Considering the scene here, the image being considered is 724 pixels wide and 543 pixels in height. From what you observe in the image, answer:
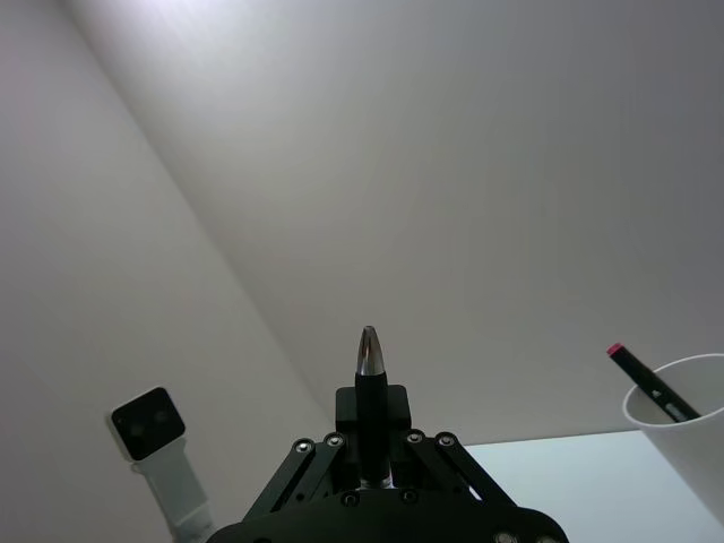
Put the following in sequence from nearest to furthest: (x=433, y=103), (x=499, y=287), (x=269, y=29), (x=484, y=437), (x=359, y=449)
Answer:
1. (x=359, y=449)
2. (x=433, y=103)
3. (x=499, y=287)
4. (x=269, y=29)
5. (x=484, y=437)

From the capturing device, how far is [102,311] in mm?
719

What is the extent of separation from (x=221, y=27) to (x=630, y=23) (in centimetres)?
54.0

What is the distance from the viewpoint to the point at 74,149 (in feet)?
2.589

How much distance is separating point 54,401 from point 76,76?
0.613 metres

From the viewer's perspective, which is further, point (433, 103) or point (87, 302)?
point (87, 302)

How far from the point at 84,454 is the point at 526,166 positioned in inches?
27.25

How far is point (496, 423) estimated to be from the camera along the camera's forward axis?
0.650 metres

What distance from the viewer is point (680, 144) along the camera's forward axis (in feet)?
1.159

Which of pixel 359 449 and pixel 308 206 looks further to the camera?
pixel 308 206

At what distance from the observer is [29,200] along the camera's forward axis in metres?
0.703

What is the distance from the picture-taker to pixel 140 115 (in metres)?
0.931

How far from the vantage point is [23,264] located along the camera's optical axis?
0.664 meters

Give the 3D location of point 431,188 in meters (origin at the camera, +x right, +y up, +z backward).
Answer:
(0.087, 0.100, -0.535)

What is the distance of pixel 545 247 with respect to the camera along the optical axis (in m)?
0.473

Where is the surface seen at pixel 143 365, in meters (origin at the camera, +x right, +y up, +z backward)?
(-0.357, -0.156, -0.733)

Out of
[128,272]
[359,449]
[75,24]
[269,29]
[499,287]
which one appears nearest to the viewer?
[359,449]

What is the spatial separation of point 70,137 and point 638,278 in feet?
2.968

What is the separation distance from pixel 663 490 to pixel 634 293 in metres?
0.181

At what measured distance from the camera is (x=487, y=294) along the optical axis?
55.5 cm

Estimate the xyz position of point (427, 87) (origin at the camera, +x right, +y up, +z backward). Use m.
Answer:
(0.073, 0.198, -0.477)
